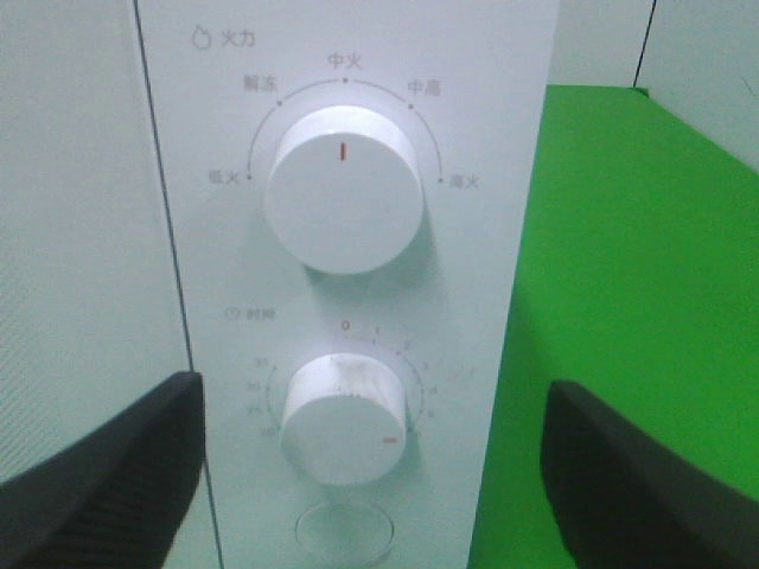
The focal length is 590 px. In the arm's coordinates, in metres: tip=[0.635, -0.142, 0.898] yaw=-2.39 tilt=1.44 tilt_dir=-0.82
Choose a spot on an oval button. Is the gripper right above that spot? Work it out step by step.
Oval button: at (344, 537)
Where the gripper would land: below the image
Gap right in the image ≈ -0.006 m
Gap up in the image ≈ 0.054 m
Image right, in the arm's axes = (cos(yaw), sin(yaw)) = (cos(-2.39), sin(-2.39)) = (-0.731, -0.683)
Image up, in the arm's axes = (-sin(yaw), cos(yaw)) = (0.683, -0.731)
Move = gap right × image right + gap up × image up = -0.006 × (-0.731, -0.683) + 0.054 × (0.683, -0.731) = (0.041, -0.035) m
New position = tip + move = (0.635, -0.142) + (0.041, -0.035) = (0.676, -0.177) m
Length of the move = √(0.041² + (-0.035)²) = 0.054 m
Lined up (within 0.02 m)? 0.054 ≥ 0.02, so no
